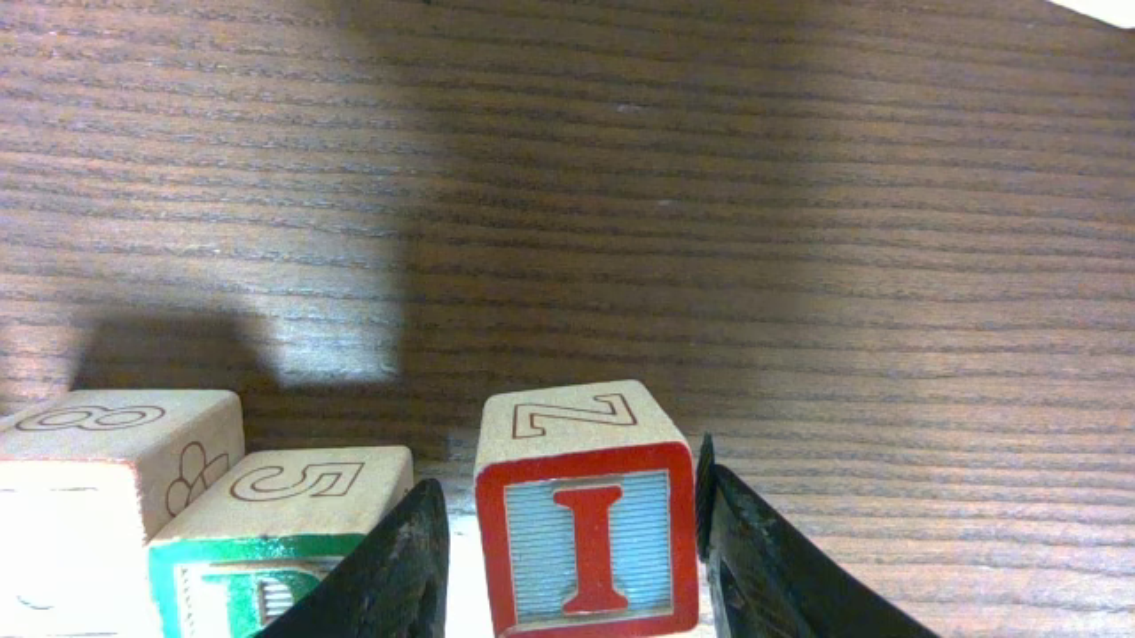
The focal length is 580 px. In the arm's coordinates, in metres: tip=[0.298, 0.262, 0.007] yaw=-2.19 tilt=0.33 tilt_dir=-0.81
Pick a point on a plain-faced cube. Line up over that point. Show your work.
Plain-faced cube: pixel (112, 452)
Spot straight below the gripper: (560, 527)
Offset right in the picture ≈ -0.060 m
Offset up in the picture ≈ 0.019 m
Picture right, in the arm's axes = (cos(yaw), sin(yaw)) = (cos(-2.19), sin(-2.19)) = (-0.580, -0.814)
Picture up, in the arm's axes = (-sin(yaw), cos(yaw)) = (0.814, -0.580)
Move = offset right × picture right + offset up × picture up = -0.060 × (-0.580, -0.814) + 0.019 × (0.814, -0.580) = (0.050, 0.038) m
Target = tip + move = (0.298, 0.262) + (0.050, 0.038) = (0.348, 0.300) m
Distance to move = √(0.050² + 0.038²) = 0.063 m
Already lined up (within 0.02 m)? 0.063 ≥ 0.02, so no
